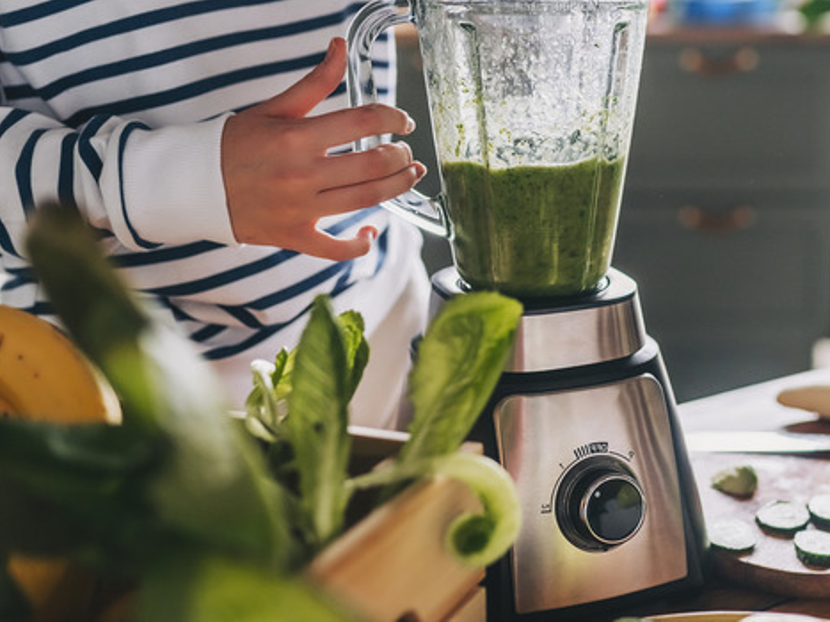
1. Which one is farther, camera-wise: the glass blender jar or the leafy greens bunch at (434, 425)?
the glass blender jar
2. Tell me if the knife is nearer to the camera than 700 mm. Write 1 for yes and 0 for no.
0
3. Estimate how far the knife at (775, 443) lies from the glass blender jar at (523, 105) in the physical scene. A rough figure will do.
around 306 mm
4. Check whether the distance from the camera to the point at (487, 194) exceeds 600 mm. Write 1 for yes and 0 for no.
1
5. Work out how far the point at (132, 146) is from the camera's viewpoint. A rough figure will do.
around 1056 mm
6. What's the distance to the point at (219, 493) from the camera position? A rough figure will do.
around 668 mm
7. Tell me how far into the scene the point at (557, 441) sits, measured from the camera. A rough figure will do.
around 1014 mm
